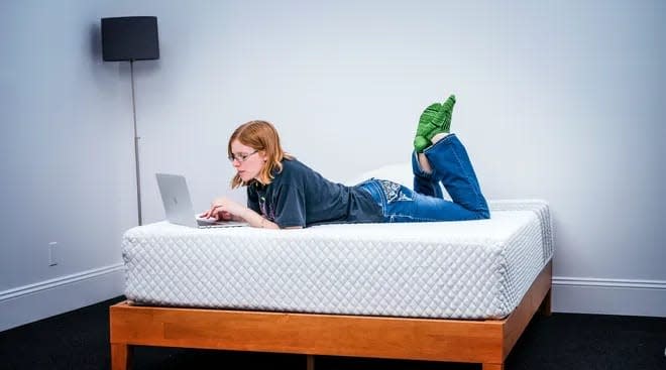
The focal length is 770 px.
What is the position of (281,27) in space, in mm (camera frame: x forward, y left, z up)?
(4262, 288, 873)

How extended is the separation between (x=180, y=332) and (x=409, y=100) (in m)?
1.98

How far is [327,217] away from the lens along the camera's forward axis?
289cm

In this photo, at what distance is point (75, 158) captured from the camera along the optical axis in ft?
13.3

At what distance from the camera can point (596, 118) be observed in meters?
3.74

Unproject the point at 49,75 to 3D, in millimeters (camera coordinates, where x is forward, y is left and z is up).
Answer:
(3889, 1432, 556)

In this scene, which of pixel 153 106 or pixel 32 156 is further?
pixel 153 106

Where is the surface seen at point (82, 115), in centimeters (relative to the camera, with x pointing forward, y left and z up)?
(412, 134, 37)

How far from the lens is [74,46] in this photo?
13.4 ft

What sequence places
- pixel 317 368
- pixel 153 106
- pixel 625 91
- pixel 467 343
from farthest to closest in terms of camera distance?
pixel 153 106, pixel 625 91, pixel 317 368, pixel 467 343

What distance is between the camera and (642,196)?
3688mm

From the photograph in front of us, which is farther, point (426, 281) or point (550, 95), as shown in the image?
point (550, 95)

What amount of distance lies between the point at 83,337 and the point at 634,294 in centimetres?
258

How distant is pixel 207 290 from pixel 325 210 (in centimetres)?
56

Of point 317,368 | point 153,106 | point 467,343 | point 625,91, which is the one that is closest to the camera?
point 467,343

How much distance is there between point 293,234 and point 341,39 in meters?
1.90

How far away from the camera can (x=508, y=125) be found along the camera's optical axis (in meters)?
3.90

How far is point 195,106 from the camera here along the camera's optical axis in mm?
4410

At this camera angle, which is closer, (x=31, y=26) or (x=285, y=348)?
(x=285, y=348)

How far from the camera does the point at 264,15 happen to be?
14.0ft

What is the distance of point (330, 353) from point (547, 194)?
6.01 ft

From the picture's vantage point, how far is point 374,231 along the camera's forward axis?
254 cm

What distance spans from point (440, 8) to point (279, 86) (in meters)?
0.98
